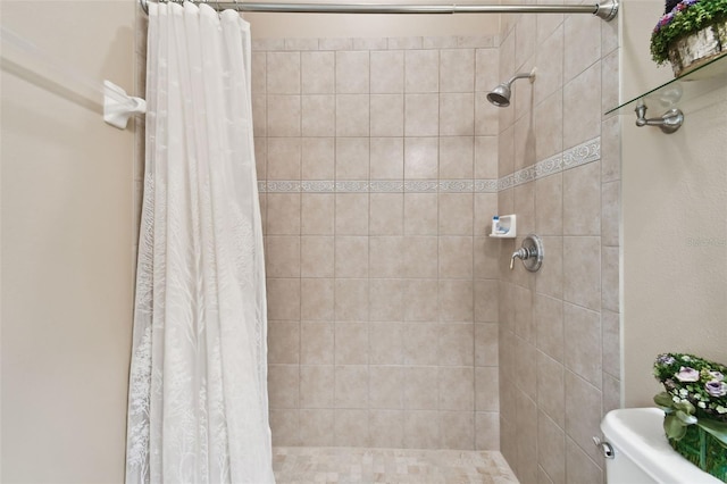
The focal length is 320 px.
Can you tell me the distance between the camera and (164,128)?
0.97m

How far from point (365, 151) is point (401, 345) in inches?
42.9

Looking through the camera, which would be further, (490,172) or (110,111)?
(490,172)

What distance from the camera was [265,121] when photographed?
179 cm

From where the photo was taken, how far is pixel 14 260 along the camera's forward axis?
69cm

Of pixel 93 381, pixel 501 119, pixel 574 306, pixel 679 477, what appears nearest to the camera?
pixel 679 477

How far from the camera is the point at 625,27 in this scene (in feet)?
3.00

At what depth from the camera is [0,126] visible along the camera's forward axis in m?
0.66

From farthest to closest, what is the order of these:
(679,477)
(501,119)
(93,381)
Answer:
1. (501,119)
2. (93,381)
3. (679,477)

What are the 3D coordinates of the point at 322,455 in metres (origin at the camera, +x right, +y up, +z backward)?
(-0.22, -1.15, -1.73)

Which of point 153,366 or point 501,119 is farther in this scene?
point 501,119

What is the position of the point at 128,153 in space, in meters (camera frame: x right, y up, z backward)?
(-0.73, 0.28, -1.01)

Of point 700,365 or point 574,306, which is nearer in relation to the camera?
point 700,365

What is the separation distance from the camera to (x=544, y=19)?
4.29ft

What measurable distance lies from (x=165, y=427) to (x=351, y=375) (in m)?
1.00

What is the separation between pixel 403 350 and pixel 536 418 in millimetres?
673

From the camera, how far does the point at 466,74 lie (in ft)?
5.76

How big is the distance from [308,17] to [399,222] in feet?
4.01

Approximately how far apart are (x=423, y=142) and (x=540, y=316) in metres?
1.04

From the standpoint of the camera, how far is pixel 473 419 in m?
1.76

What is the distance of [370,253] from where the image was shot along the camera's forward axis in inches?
69.9

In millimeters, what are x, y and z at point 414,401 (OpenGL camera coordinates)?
(278, -878, -1771)

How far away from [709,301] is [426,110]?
56.1 inches
